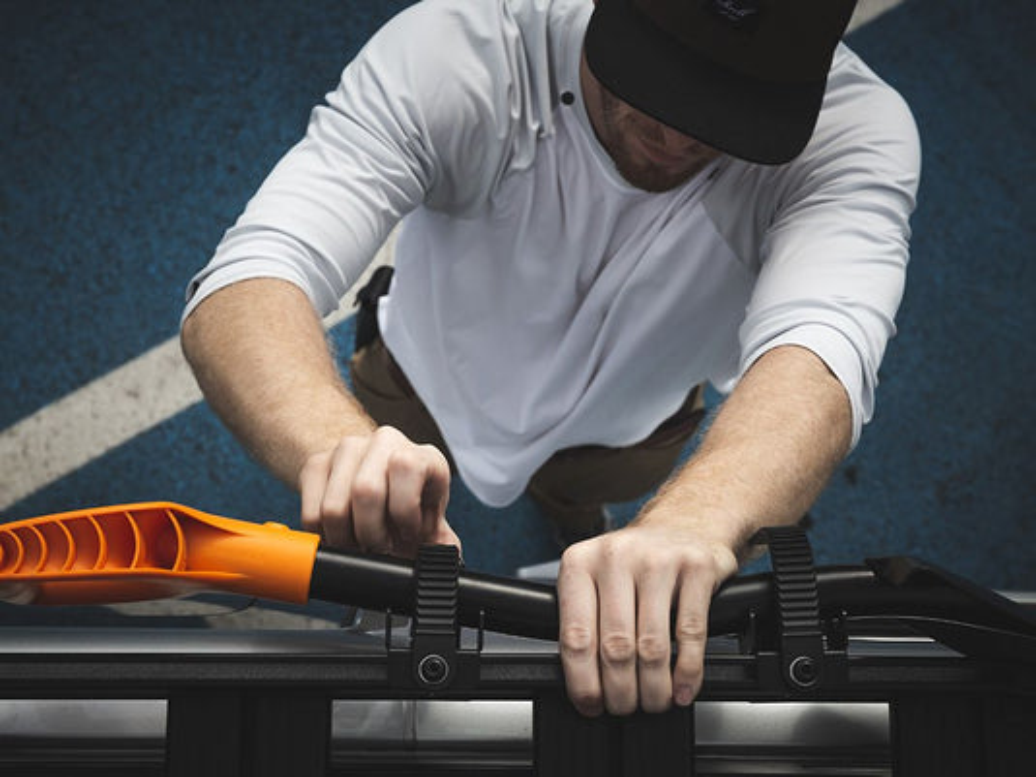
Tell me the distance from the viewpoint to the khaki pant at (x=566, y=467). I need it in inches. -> about 68 inches
